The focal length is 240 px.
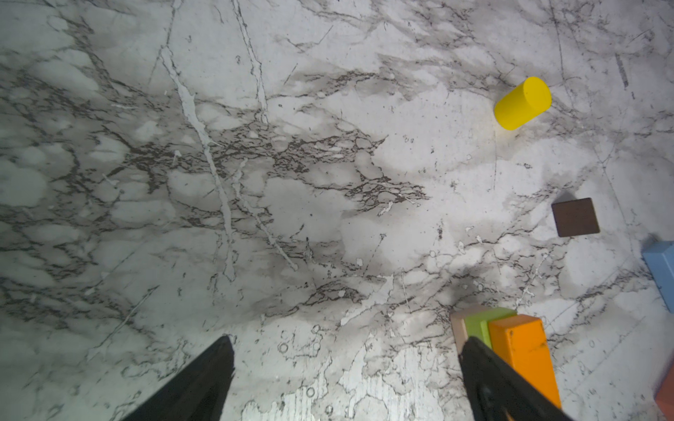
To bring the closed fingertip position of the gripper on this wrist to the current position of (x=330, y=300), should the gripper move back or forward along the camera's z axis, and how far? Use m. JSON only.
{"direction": "forward", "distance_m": 0.066}

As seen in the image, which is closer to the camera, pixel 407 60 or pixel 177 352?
pixel 177 352

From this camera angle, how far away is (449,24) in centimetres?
22.9

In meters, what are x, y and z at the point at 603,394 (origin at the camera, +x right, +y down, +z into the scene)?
(0.216, 0.141, 0.198)

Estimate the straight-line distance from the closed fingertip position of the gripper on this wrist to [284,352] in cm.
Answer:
7.3

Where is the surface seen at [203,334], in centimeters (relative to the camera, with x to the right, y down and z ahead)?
(-8.6, 6.6, 14.0)

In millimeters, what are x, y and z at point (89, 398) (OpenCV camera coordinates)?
(-136, 89, 124)

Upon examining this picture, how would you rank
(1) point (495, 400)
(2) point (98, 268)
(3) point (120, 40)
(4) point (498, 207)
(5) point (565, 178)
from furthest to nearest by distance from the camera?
1. (5) point (565, 178)
2. (4) point (498, 207)
3. (3) point (120, 40)
4. (2) point (98, 268)
5. (1) point (495, 400)

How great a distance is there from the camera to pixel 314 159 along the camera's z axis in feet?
0.571

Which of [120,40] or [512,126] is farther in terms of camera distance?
[512,126]

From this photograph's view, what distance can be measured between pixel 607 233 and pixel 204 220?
1.169 feet

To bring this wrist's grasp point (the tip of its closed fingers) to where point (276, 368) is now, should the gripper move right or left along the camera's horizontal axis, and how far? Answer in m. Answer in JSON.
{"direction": "left", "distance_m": 0.043}

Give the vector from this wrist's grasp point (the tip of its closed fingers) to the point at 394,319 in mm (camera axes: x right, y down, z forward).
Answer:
(34, 18, 74)

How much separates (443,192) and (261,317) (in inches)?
6.35

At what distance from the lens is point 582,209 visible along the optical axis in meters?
0.207

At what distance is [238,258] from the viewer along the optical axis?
15.1cm

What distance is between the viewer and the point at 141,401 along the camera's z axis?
128 mm

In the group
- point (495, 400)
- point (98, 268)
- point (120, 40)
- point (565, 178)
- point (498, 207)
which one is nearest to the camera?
point (495, 400)

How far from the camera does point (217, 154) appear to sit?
15.9 cm

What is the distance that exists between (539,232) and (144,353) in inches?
11.93

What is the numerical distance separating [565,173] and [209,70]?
323 mm

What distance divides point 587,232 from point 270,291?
0.266 m

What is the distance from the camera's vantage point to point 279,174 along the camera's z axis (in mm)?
166

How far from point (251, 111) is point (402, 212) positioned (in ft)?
0.431

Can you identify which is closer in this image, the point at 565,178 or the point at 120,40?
the point at 120,40

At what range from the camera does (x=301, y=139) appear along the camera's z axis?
0.174m

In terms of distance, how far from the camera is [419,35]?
0.217 metres
